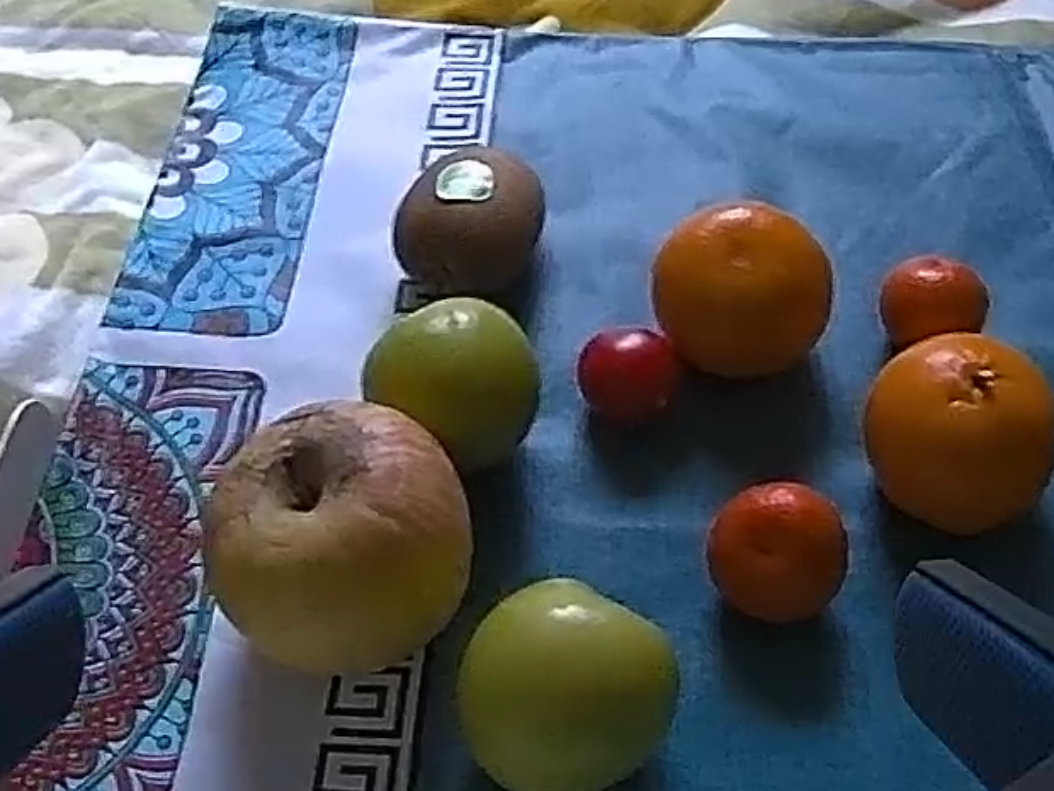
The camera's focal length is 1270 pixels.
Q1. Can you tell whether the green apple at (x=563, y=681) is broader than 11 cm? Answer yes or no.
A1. no

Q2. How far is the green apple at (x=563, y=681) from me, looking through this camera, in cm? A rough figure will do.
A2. 30 cm

